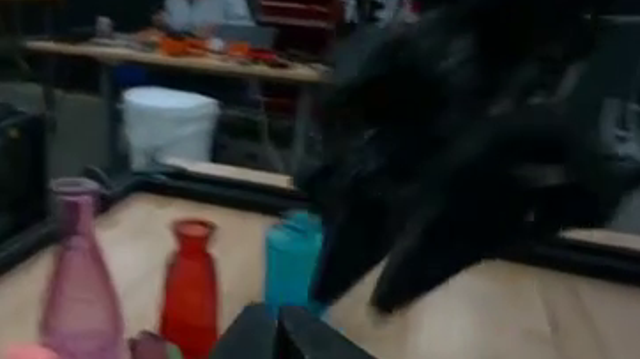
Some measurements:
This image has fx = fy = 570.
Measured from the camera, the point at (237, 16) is 324.8cm away.
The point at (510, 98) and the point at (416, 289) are 10.7cm apart.
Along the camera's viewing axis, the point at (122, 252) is 61.2cm out.
